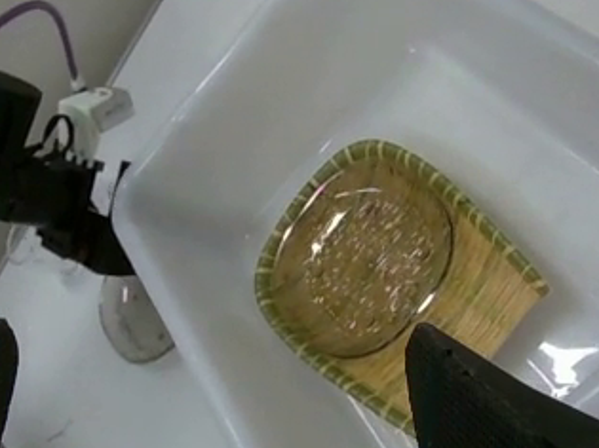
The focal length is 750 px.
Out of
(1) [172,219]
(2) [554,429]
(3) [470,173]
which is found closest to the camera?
(2) [554,429]

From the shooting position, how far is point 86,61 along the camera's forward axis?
95.5 cm

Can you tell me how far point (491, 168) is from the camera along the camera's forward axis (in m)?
0.553

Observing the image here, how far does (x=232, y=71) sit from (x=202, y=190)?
0.109 meters

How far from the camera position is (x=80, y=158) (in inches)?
25.34

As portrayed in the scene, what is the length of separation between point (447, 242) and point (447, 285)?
0.031 m

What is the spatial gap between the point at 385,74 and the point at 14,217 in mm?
331

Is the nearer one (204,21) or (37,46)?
(204,21)

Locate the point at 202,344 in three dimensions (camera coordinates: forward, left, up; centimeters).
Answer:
(49.9, 6.6, -8.1)

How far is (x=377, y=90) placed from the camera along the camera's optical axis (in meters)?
0.638

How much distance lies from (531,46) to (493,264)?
138mm

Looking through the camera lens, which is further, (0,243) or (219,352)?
(0,243)

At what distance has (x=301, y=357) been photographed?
1.766 feet

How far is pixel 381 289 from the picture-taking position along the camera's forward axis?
54.4 centimetres

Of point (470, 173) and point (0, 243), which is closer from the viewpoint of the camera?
point (470, 173)

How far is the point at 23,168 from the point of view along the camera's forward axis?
59.3 centimetres

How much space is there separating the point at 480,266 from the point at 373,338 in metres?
0.089

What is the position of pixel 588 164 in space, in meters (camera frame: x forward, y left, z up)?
(0.510, -0.190, 0.040)

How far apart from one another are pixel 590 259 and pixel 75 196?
16.03 inches

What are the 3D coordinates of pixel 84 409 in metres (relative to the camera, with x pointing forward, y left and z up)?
(0.732, 0.217, -0.187)

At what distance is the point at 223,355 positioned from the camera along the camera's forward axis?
50.5cm

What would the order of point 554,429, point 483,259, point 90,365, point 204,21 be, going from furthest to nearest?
point 204,21
point 90,365
point 483,259
point 554,429

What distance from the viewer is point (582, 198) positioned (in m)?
0.505
